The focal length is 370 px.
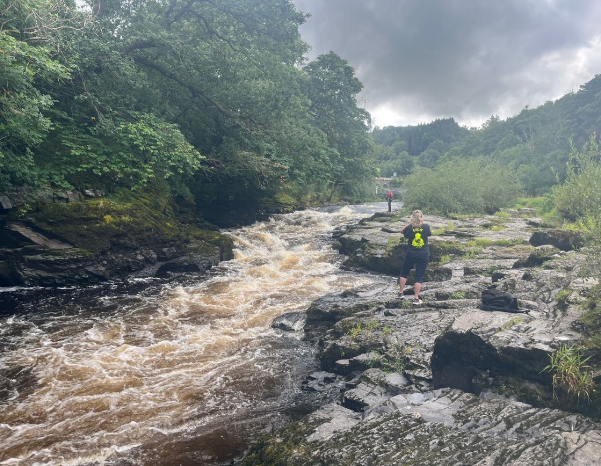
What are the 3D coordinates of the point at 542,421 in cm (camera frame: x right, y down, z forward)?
(273, 213, 412)

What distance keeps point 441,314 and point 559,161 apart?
164 feet

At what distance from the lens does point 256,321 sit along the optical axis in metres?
9.14

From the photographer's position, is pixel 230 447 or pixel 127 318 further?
pixel 127 318

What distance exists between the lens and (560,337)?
16.3 feet

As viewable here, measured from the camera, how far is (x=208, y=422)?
17.5 ft

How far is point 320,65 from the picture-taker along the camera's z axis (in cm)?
3525

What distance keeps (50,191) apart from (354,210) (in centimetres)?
2522

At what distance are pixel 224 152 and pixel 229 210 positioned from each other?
466 centimetres

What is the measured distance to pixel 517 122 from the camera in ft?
250

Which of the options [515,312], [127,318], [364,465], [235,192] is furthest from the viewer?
[235,192]

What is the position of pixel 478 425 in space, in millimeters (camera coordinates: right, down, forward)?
(2059, 2231, 4230)

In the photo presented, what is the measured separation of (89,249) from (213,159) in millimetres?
7341

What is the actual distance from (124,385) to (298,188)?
81.8 ft

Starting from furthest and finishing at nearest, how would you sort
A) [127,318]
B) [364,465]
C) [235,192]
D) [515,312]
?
[235,192], [127,318], [515,312], [364,465]

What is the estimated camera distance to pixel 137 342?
25.6 ft

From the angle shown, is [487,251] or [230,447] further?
[487,251]

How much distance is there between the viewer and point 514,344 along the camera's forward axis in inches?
197

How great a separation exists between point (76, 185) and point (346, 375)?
434 inches

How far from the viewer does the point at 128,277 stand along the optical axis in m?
12.3

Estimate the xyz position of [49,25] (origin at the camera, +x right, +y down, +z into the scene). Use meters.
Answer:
(-7.37, -6.10, 10.73)

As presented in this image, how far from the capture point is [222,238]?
52.0 feet

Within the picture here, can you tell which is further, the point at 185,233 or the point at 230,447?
the point at 185,233
